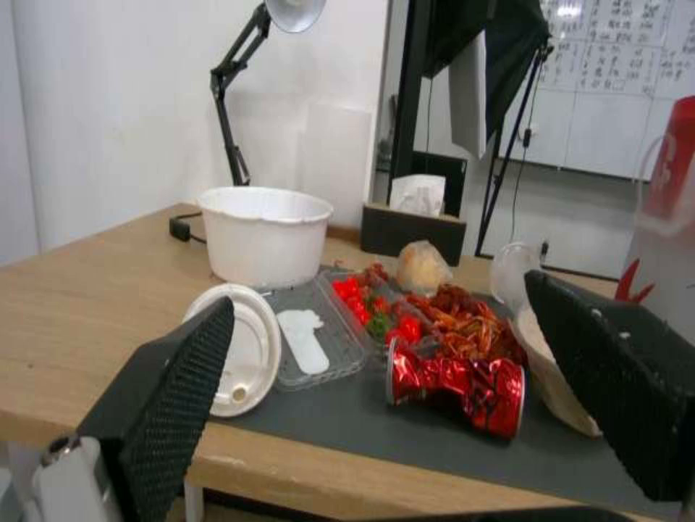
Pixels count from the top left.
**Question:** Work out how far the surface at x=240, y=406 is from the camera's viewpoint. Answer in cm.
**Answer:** About 29.9 centimetres

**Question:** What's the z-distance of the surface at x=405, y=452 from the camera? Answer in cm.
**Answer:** About 29.9 centimetres

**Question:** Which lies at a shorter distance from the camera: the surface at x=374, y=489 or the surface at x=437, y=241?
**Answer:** The surface at x=374, y=489

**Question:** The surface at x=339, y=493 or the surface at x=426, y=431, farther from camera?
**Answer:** The surface at x=426, y=431

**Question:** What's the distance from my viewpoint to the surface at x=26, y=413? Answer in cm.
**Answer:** About 27.7 centimetres

